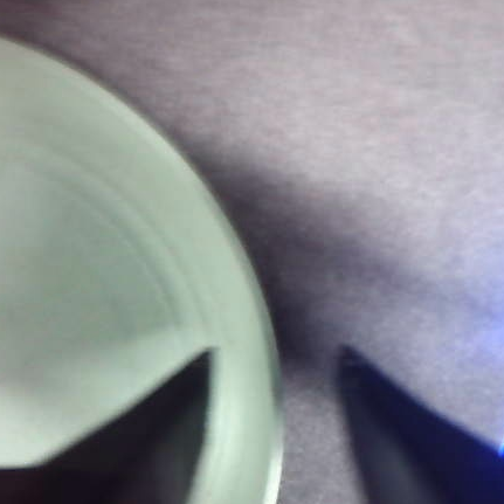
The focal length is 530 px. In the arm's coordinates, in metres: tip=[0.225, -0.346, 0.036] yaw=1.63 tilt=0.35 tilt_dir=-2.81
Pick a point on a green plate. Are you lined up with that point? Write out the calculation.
Green plate: pixel (71, 262)
Going straight down, the gripper lands at: (282, 351)
Gap right in the picture ≈ -0.062 m
Gap up in the picture ≈ 0.025 m
Picture right, in the arm's axes = (cos(yaw), sin(yaw)) = (cos(1.63), sin(1.63)) = (-0.059, 0.998)
Picture up, in the arm's axes = (-sin(yaw), cos(yaw)) = (-0.998, -0.059)
Move = gap right × picture right + gap up × picture up = -0.062 × (-0.059, 0.998) + 0.025 × (-0.998, -0.059) = (-0.021, -0.063) m
Target = tip + move = (0.225, -0.346) + (-0.021, -0.063) = (0.204, -0.409) m
Distance to move = √((-0.021)² + (-0.063)²) = 0.066 m
Lined up (within 0.02 m)? 0.066 ≥ 0.02, so no
